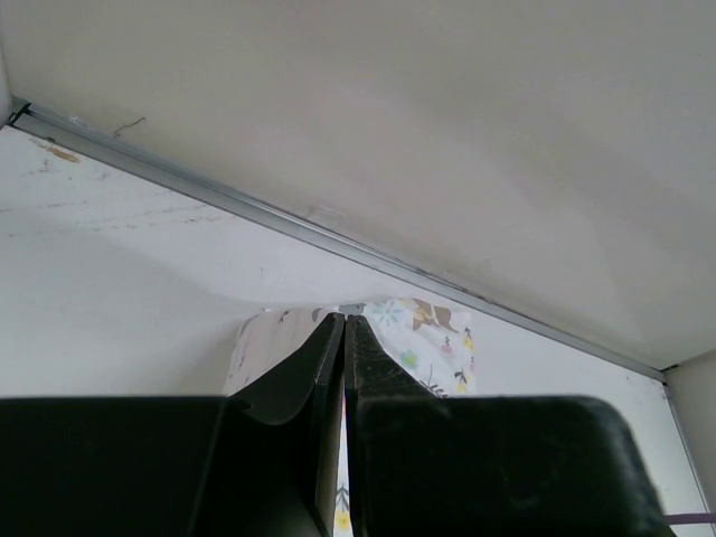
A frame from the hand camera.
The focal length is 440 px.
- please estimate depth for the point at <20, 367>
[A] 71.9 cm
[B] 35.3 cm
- B
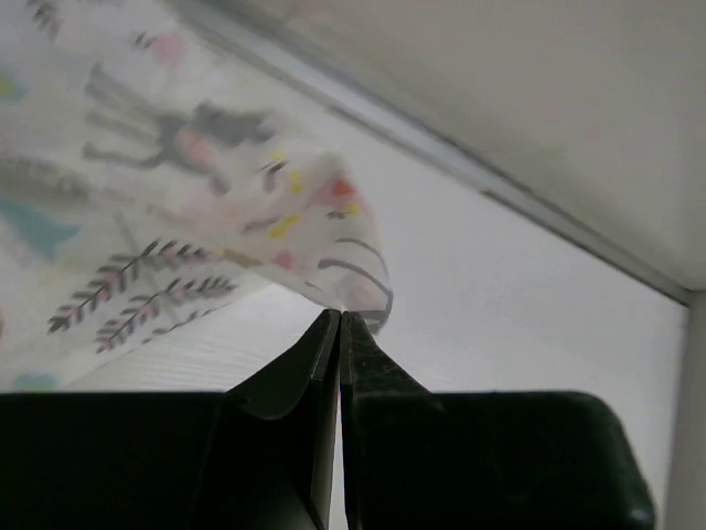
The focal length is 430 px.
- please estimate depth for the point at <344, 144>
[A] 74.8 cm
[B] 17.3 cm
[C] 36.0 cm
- C
